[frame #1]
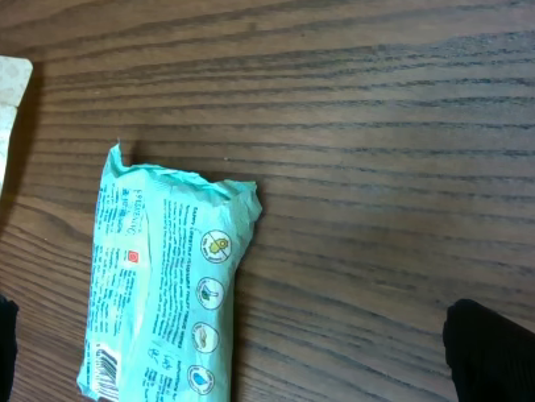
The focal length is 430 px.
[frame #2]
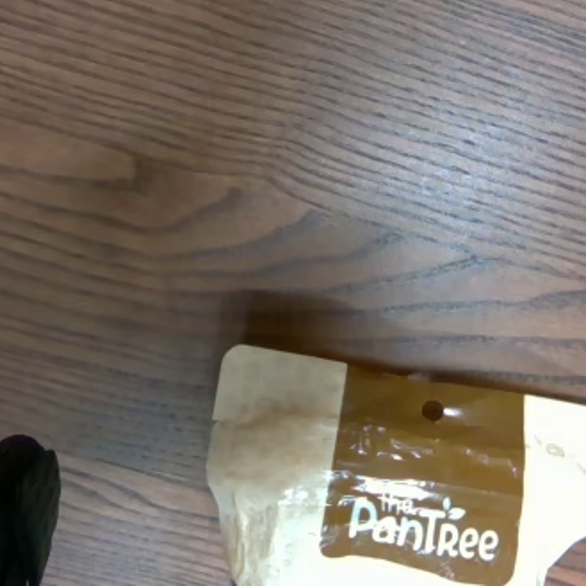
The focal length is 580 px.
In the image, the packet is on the right.
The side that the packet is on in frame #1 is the left.
